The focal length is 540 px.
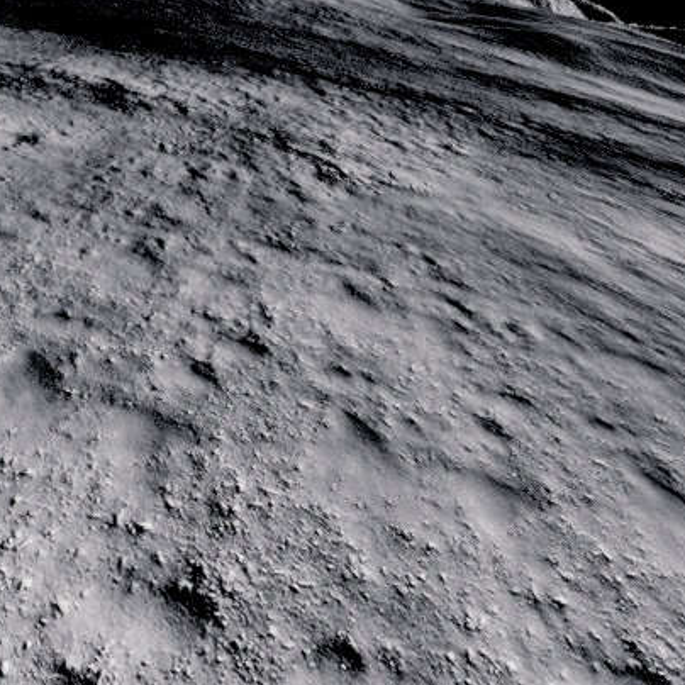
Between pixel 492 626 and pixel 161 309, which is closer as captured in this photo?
pixel 492 626

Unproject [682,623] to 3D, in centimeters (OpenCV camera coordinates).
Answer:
(341, 281, 579)

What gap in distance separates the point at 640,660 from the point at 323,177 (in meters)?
15.1

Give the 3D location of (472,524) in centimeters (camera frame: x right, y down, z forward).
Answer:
(142, 200, 619)

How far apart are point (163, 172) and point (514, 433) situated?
11.7m

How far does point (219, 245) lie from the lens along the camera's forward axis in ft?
36.5

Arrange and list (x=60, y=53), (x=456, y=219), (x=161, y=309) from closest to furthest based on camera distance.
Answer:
1. (x=161, y=309)
2. (x=456, y=219)
3. (x=60, y=53)

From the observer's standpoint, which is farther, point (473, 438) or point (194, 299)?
point (194, 299)

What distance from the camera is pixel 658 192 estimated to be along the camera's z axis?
2623 centimetres

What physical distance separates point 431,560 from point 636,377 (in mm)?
6663

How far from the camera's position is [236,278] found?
996 centimetres

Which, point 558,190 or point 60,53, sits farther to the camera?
point 60,53

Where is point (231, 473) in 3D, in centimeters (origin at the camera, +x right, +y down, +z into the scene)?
(-122, 141, 592)

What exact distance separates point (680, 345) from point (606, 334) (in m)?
1.88

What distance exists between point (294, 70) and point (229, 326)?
1385 inches

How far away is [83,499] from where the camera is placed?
5.19 m

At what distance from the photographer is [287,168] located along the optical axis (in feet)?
57.4

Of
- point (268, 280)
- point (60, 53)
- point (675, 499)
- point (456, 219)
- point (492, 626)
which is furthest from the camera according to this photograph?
point (60, 53)

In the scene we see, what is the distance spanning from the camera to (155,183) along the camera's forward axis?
1361 cm

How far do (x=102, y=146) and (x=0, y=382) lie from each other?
1178cm

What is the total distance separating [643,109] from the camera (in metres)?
48.0

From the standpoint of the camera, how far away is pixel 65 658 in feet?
13.2

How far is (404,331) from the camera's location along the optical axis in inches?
382
